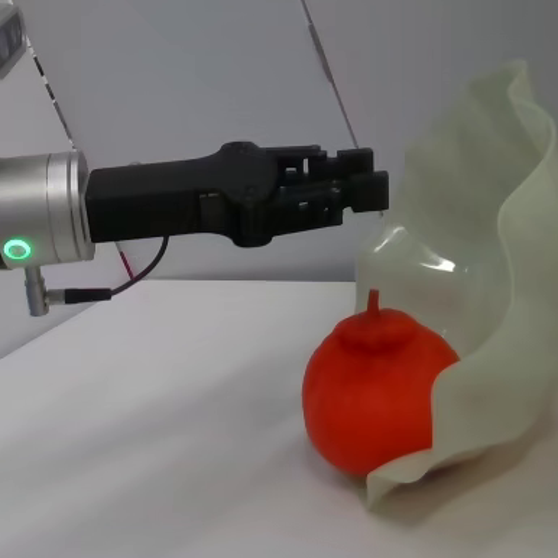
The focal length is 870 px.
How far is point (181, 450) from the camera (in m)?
0.557
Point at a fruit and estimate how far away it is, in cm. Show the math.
Location: (370, 373)
Edge pixels: (328, 461), (423, 327)
Apparent span = √((423 - 328)² + (461 - 327)²) = 164 px
True span ≈ 8.2 cm
Depth = focal length · true span / apparent span = 870 · 8.2 / 164 = 43.5 cm
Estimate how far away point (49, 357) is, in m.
0.864
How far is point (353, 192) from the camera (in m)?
0.442
